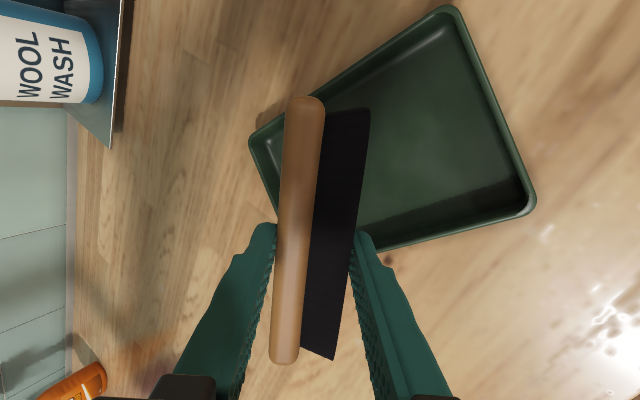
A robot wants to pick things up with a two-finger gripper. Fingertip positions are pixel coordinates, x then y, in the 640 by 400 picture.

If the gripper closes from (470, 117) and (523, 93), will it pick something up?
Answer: Yes

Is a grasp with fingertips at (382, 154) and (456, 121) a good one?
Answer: No

